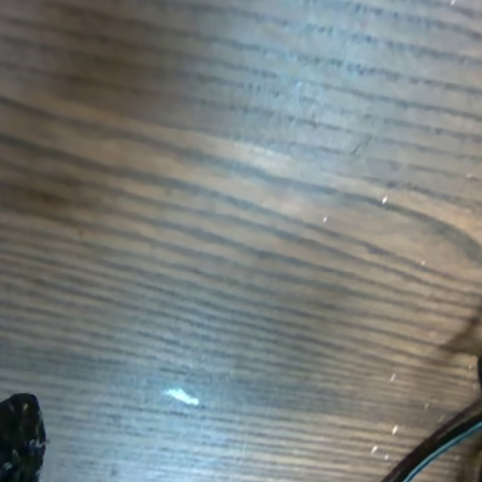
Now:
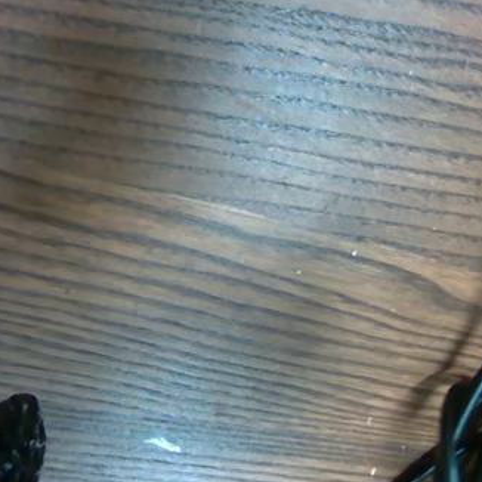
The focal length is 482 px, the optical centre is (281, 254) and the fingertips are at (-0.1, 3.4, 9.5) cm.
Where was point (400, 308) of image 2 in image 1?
[430, 261]
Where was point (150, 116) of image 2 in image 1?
[171, 44]
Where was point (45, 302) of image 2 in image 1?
[58, 244]
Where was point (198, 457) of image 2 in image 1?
[217, 410]
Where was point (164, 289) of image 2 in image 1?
[183, 233]
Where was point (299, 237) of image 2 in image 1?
[327, 181]
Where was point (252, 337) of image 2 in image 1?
[274, 288]
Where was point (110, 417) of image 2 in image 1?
[126, 367]
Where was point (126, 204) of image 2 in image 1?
[144, 141]
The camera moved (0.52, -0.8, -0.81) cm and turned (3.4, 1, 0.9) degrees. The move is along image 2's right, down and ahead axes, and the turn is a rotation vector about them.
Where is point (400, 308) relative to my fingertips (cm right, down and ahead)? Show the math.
Match in image 1: (430, 261)
Lens distortion: small
Without the rotation = (430, 261) rotated by (-3.4, -1, -0.9) degrees = (422, 287)
Shift in x = 422 - 400 = 22 px
Pixels from centre = 422 - 281 = 141 px
Depth = (focal length × move right - pixels from centre × move ahead) / shift = (482 × 0.52 - 141 × (-0.81)) / 22 = (250.64 - (-114.21)) / 22 = 364.85 / 22 = 16.6 cm
Right of the camera = (x - centre x) × depth / focal length = (400 - 281) × 16.6 / 482 = 4.1 cm
Down from the camera = (y - centre y) × depth / focal length = (308 - 254) × 16.6 / 482 = 1.9 cm
From the fingertips = (right, down, depth) - fingertips = (4.1, 1.9, 16.6) - (-0.1, 3.4, 9.5) = (4.2, -1.5, 7.1) cm
Between the fingers? no
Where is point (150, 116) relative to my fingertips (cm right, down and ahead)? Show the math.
Match in image 1: (171, 44)
Lens distortion: small
Without the rotation = (171, 44) rotated by (-3.4, -1, -0.9) degrees = (162, 78)
Shift in y = 78 - 116 = -38 px
Pixels from centre = 78 - 254 = -176 px
Depth = (focal length × move down - pixels from centre × move ahead) / shift = (482 × (-0.8) - (-176) × (-0.81)) / (-38) = (-385.6 - 142.56) / (-38) = -528.16 / (-38) = 13.9 cm
Right of the camera = (x - centre x) × depth / focal length = (150 - 281) × 13.9 / 482 = -3.8 cm
Down from the camera = (y - centre y) × depth / focal length = (116 - 254) × 13.9 / 482 = -4.0 cm
From the fingertips = (right, down, depth) - fingertips = (-3.8, -4.0, 13.9) - (-0.1, 3.4, 9.5) = (-3.7, -7.4, 4.4) cm
Between the fingers? no
